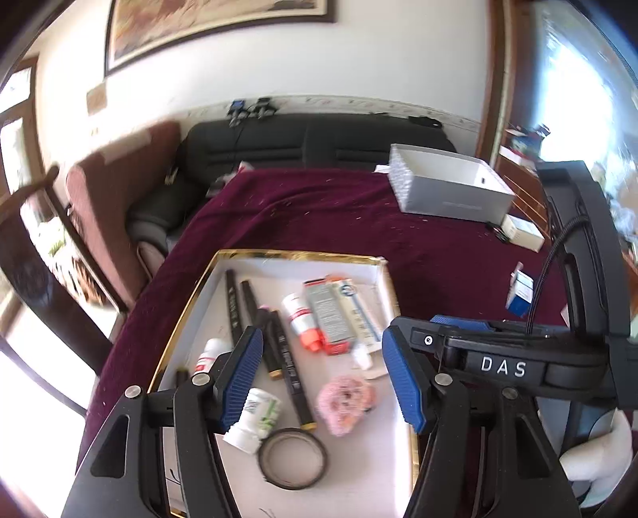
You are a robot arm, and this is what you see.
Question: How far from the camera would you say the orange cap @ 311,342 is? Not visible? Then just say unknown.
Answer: Close to 24.2 cm.

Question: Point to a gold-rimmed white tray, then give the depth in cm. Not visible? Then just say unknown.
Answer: 303,255, 31.7 cm

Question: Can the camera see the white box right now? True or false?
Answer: true

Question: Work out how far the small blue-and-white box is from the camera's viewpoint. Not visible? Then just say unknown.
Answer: The depth is 27.8 cm.

